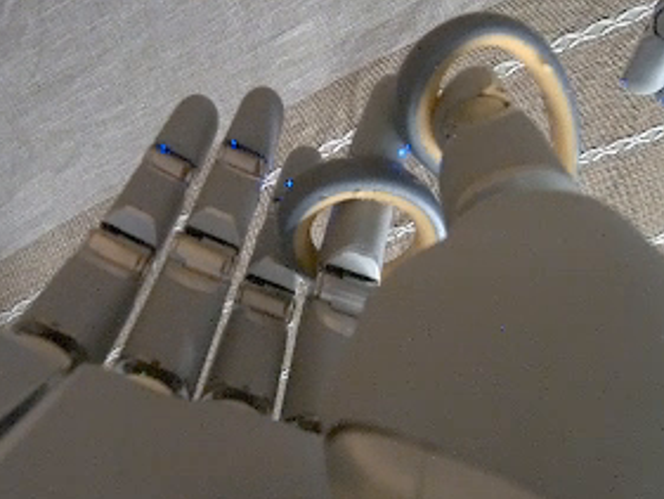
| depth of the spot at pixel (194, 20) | 50.4cm |
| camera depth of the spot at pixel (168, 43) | 51.2cm |
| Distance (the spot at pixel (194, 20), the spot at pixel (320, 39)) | 12.0cm |
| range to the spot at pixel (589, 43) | 50.1cm |
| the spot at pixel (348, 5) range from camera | 49.7cm |
